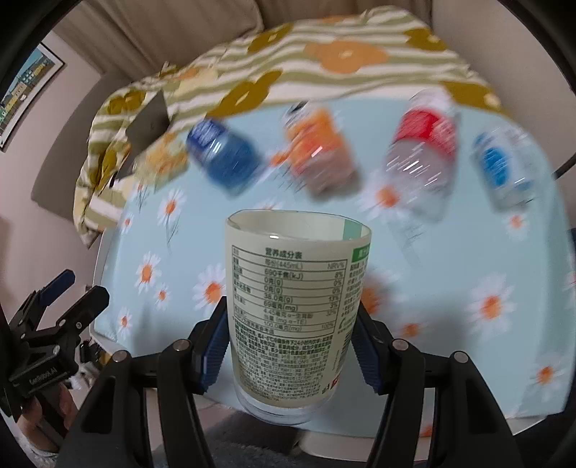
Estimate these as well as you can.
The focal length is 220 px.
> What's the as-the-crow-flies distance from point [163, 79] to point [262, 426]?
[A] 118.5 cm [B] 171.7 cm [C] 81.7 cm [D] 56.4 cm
[B] 171.7 cm
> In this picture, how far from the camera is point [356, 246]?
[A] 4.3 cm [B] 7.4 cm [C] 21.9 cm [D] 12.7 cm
[B] 7.4 cm
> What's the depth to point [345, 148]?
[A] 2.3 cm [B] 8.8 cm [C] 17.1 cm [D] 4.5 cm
[C] 17.1 cm
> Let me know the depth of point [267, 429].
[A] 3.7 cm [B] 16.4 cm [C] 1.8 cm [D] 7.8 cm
[B] 16.4 cm
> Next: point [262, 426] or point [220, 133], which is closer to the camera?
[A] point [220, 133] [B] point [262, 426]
[B] point [262, 426]
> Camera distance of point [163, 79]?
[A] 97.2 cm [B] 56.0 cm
[A] 97.2 cm
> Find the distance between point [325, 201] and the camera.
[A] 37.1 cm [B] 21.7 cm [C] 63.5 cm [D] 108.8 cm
[B] 21.7 cm
